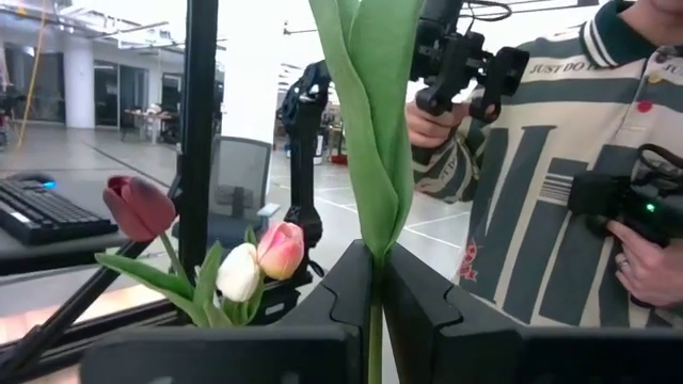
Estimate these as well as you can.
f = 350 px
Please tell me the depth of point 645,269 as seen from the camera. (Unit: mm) ~436mm
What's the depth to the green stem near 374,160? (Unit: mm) ~95mm
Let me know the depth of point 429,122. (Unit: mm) ~484mm
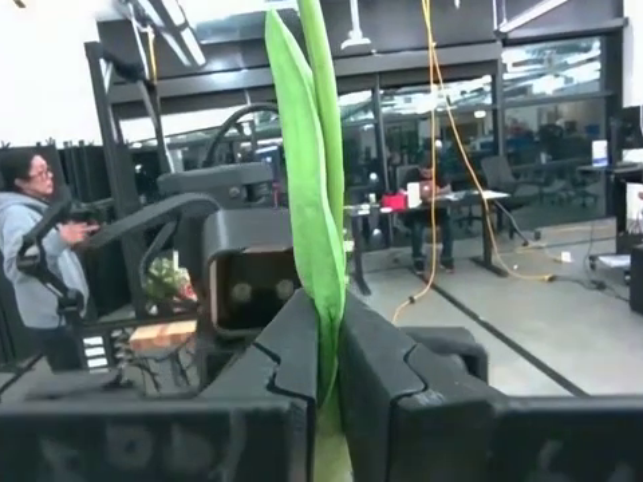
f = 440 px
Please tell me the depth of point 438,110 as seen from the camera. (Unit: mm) ~4610mm
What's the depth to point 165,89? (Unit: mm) ~4470mm
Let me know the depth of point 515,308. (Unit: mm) ~3427mm
